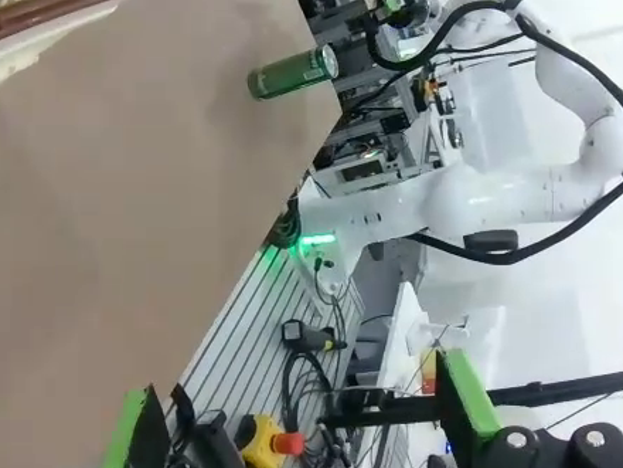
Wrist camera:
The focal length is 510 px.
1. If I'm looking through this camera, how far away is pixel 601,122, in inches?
32.1
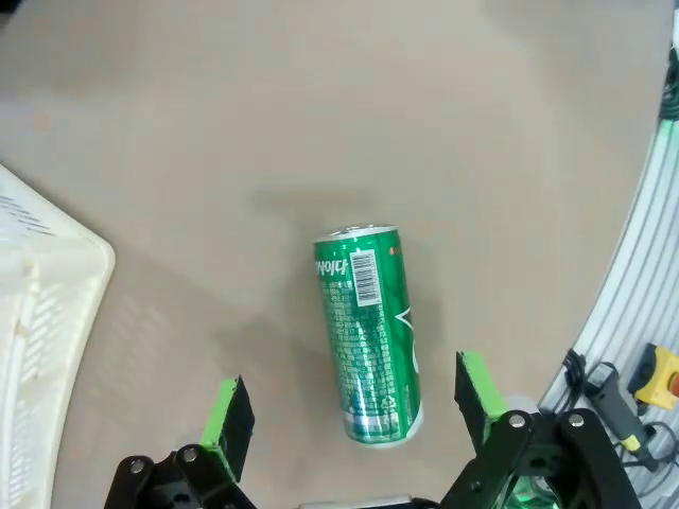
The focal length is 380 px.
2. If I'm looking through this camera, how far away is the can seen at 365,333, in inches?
8.3
